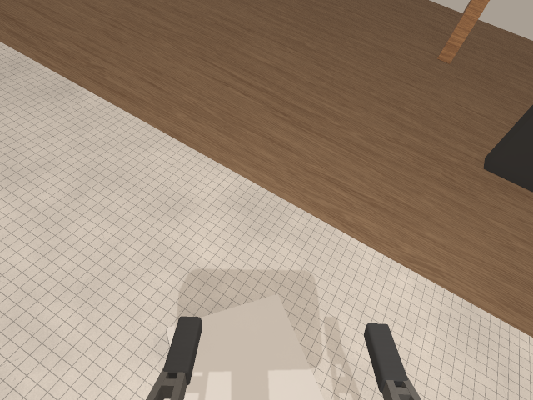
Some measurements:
Prompt: Should the gripper go up or down in the onboard camera view so it's aimed squarely at the tile?
Response: down

Prompt: How far should you strafe to line up with the tile?
Response: left 1.8cm

Prompt: How far is the point at (161, 295) from the end of the gripper fingers?
Response: approximately 13.8cm

Prompt: Relative to the hand, does the point at (153, 224) fall on the left or right?
Response: left

Prompt: How far should I advance the hand so its fingertips are level with the tile?
Response: approximately 5.4cm

